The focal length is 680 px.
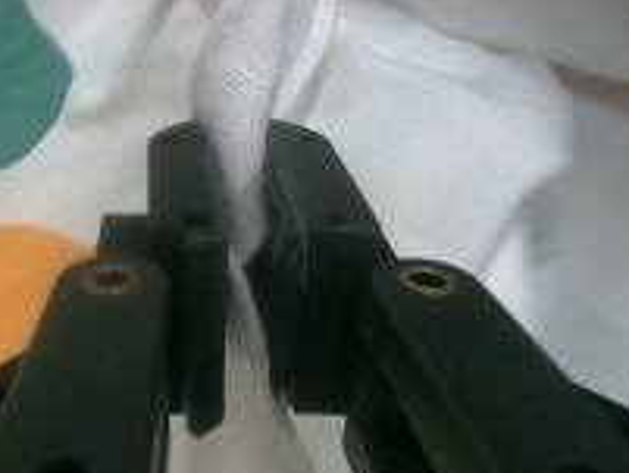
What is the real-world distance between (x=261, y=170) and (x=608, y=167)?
0.15 m

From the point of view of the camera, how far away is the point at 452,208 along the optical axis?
182mm

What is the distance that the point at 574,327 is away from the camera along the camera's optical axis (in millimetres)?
207

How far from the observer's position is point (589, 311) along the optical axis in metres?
0.21

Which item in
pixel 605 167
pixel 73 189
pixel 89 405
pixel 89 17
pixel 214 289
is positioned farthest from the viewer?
pixel 605 167

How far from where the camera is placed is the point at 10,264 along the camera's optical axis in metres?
0.16

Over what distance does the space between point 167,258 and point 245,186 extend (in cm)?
2.7

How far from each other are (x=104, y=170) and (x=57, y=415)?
0.441 feet

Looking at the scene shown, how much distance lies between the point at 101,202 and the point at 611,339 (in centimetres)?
14.8

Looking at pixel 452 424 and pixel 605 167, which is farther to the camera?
pixel 605 167

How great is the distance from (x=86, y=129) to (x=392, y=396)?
13.6 cm

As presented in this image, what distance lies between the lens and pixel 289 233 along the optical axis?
3.67 inches

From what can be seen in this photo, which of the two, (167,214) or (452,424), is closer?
(452,424)

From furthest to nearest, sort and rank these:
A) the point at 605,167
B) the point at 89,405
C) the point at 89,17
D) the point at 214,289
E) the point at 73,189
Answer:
the point at 605,167, the point at 89,17, the point at 73,189, the point at 214,289, the point at 89,405

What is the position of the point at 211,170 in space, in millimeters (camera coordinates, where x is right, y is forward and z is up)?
(-16, 106, 10)

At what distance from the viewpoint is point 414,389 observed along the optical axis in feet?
0.23

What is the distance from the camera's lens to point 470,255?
181 mm

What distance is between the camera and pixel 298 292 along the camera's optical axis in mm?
89

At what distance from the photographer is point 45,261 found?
164 mm

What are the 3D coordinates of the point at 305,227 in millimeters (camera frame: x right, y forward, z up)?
(-2, 88, 1)

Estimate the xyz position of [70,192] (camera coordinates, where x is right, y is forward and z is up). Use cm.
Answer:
(-6.6, 17.6, 1.2)

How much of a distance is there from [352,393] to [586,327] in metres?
0.14

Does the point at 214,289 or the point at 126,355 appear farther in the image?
the point at 214,289
